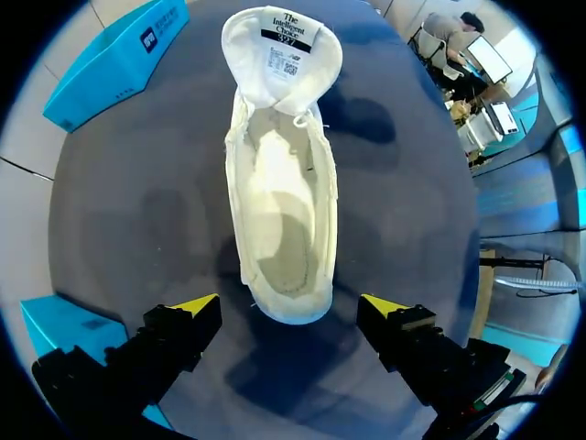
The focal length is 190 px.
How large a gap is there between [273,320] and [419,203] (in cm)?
25.6

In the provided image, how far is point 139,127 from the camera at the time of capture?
213 mm

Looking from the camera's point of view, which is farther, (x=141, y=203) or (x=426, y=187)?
(x=426, y=187)

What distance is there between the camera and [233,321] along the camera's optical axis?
0.664 feet

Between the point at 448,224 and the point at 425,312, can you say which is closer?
the point at 425,312

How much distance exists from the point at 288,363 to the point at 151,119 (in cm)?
41.0

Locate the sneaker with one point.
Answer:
[279, 184]

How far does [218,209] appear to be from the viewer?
0.21 m

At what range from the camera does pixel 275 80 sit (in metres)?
0.12

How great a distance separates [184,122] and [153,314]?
262 millimetres

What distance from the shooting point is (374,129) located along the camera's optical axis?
0.794 ft

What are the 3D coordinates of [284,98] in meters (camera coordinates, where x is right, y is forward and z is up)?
(-0.005, 0.127, 0.097)

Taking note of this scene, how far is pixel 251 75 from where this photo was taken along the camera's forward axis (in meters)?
0.11

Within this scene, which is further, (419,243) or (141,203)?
(419,243)

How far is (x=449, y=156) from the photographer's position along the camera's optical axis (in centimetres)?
25.5

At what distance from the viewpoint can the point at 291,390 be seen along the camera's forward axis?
19.8cm

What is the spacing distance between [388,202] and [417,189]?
6.3 cm

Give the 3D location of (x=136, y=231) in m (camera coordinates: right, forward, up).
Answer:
(-0.207, 0.200, -0.009)
